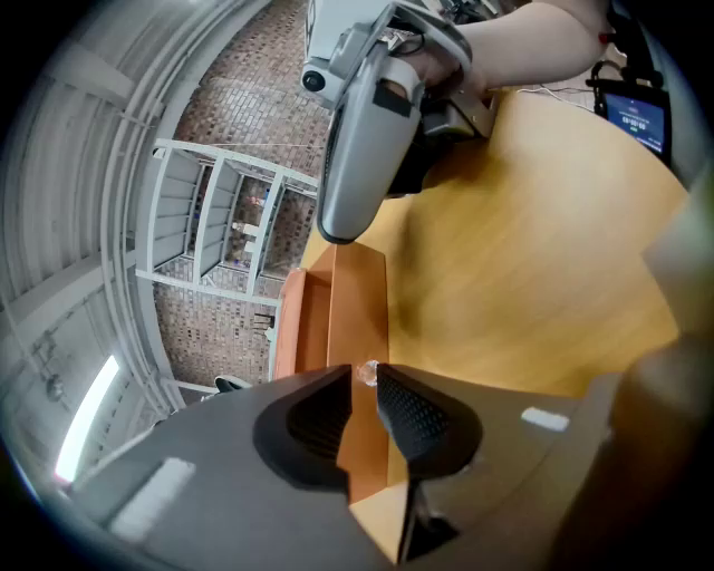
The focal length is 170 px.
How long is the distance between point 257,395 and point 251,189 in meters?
2.028

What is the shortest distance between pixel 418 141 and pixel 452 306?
0.135m

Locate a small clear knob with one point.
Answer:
[367,370]

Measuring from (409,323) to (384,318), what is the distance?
27 millimetres

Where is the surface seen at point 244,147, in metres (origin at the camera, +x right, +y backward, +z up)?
(-1.288, -1.374, 1.543)

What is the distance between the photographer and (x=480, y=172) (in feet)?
0.307

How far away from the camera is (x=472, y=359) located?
0.268 ft

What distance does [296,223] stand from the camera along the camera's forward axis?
5.672 ft

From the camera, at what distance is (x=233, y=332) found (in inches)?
74.08

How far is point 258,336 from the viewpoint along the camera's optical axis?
6.631 feet

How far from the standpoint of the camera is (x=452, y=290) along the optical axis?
0.104 m

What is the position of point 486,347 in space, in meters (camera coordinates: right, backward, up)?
(0.070, -0.076, -0.035)

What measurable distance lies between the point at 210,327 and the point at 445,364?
103.49 inches

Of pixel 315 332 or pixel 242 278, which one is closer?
pixel 315 332

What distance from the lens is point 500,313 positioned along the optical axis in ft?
0.243

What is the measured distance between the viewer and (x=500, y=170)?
80 millimetres

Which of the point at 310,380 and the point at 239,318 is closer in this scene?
the point at 310,380

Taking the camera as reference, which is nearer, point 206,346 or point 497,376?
point 497,376
